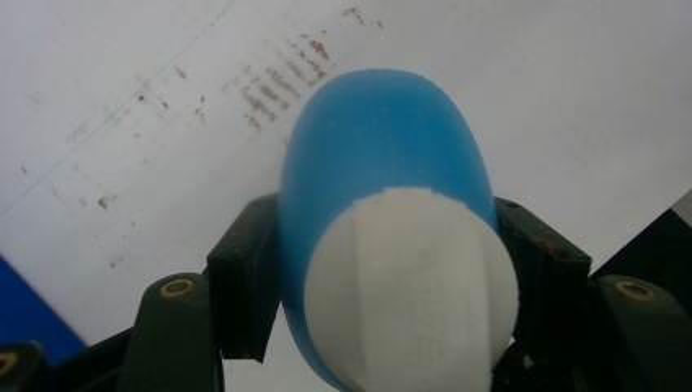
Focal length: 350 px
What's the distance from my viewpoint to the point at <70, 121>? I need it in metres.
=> Its depth is about 0.237 metres.
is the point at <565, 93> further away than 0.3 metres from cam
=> nope
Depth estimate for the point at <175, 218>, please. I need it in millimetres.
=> Its depth is about 239 millimetres.
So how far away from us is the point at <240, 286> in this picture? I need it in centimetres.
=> I'd estimate 7.1 centimetres.
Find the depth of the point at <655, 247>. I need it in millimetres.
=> About 317 millimetres.
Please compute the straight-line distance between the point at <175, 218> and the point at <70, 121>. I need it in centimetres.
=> I'd say 9.6 centimetres.
